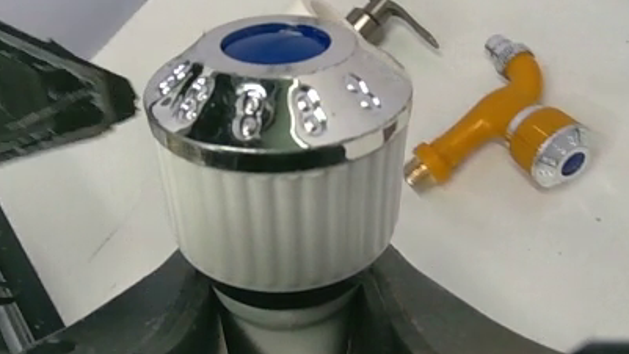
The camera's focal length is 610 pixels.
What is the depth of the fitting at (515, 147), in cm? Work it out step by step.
Actual size: about 6.8 cm
Opposite edges: (466, 115), (566, 182)
Apparent size = sqrt((566 - 466)^2 + (182 - 115)^2) = 120 px
Depth = focal length * actual size / apparent size = 610 * 6.8 / 120 = 34.6 cm
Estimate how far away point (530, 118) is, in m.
0.33
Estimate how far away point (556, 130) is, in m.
0.32
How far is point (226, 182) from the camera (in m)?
0.08
